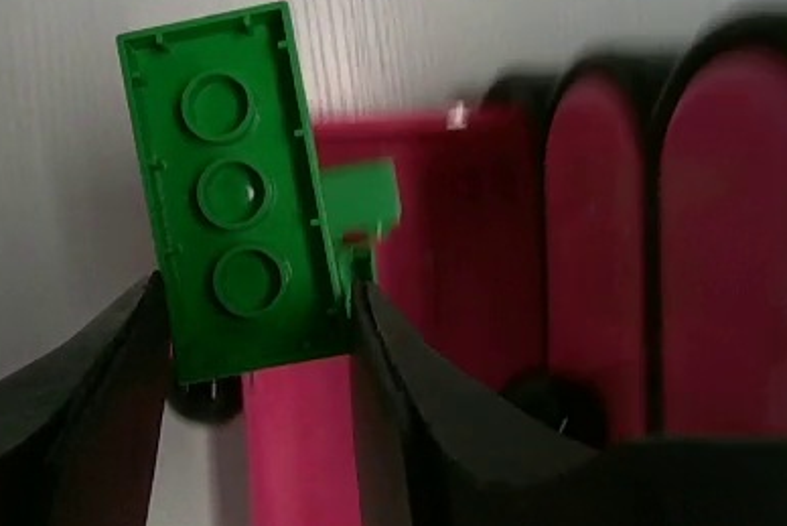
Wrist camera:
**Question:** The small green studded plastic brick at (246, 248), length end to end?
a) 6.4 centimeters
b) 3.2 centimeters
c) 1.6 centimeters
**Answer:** a) 6.4 centimeters

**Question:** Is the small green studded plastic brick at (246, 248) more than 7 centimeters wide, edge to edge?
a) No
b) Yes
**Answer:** a) No

